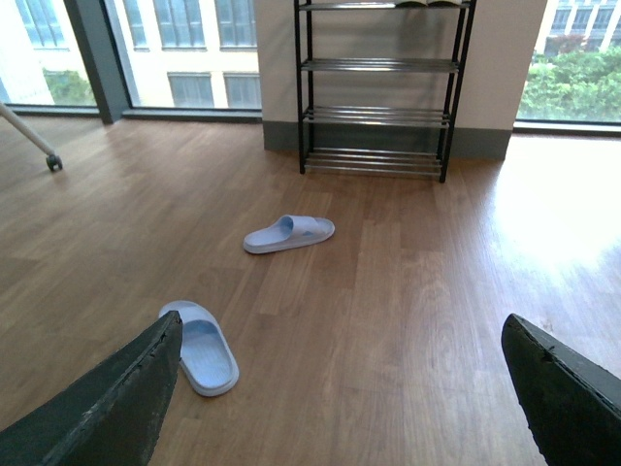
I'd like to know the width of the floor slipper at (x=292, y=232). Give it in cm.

9.2

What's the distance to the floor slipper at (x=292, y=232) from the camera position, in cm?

99.6

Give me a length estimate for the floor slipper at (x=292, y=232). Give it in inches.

9.5

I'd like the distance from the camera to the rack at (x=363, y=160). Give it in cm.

148.0

